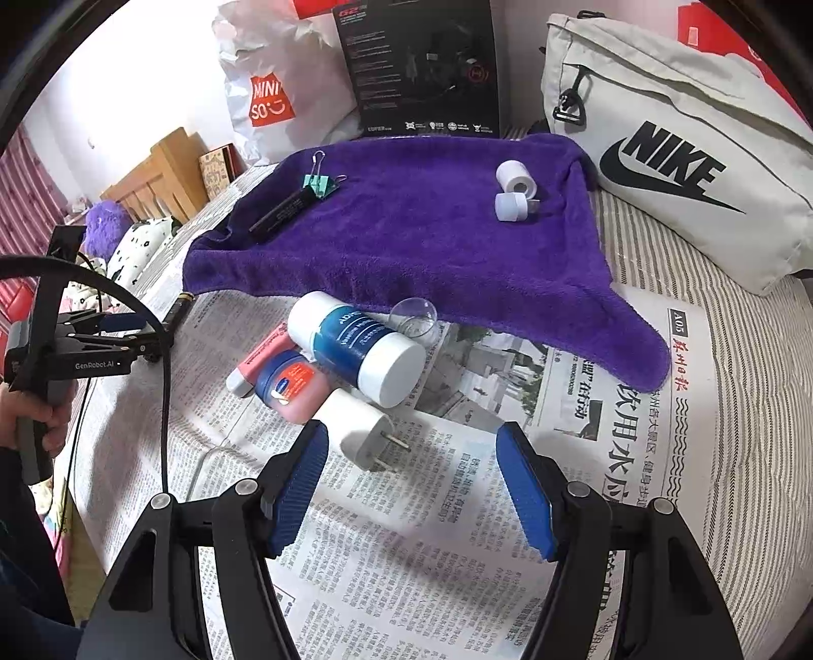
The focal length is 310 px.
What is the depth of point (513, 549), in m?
0.110
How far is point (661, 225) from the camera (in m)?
0.215
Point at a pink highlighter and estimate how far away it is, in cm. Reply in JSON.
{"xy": [259, 360], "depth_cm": 18.1}
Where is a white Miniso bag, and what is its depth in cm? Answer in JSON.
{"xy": [275, 97], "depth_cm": 29.5}
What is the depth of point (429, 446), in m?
0.148
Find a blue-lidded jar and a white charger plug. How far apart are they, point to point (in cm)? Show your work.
Blue-lidded jar: pixel (290, 386), depth: about 15.7 cm
White charger plug: pixel (361, 427), depth: about 13.2 cm
Difference in the image plane: about 4.5 cm
Depth difference = 15.7 - 13.2 = 2.5 cm
Distance = sqrt(difference in the image plane^2 + depth difference^2) = sqrt(4.5^2 + 2.5^2) = 5.1 cm
